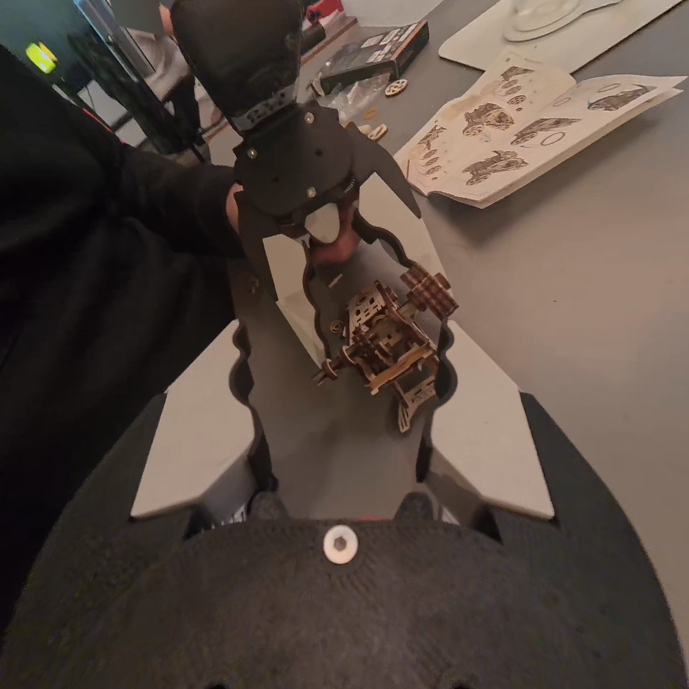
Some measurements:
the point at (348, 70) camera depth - 17.9 inches
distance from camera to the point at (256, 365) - 11.0 inches
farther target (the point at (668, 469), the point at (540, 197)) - the point at (540, 197)
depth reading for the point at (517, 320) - 7.7 inches
